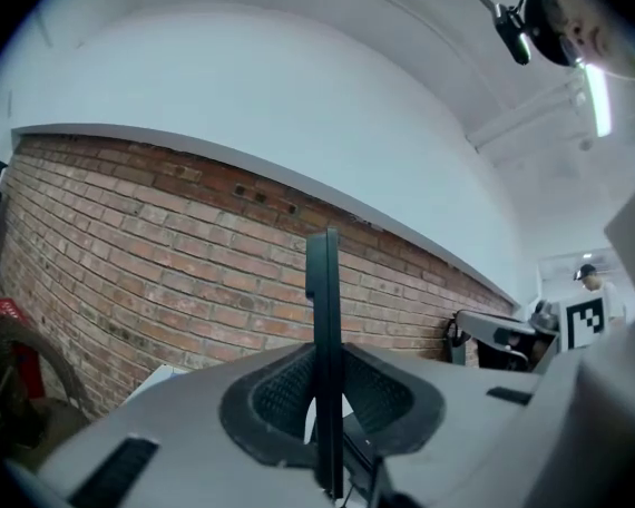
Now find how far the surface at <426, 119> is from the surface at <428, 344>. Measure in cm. ~138.6 centimeters
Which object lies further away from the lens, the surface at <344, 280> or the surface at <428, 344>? The surface at <428, 344>
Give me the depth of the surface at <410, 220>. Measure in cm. ~58.8 centimeters
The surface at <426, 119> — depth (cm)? ~80.9 centimeters
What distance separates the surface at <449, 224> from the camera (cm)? ~68.7 centimeters
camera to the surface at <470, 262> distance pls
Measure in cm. ~72.6 centimeters
